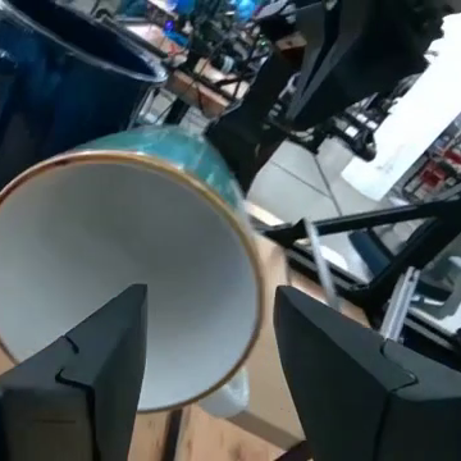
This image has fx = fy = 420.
Question: Which way, and how far, should the hand shift sideways to be centered on the black mug (centimetres)?
Answer: Left 6.4 cm

Question: Based on the wrist camera, what up or down move of the end effector aligns it with the black mug (centimetres)?
Answer: Up 5.6 cm

Question: gripper pushed 20 cm where it points... still short of the black mug? Return a boolean.
Answer: False

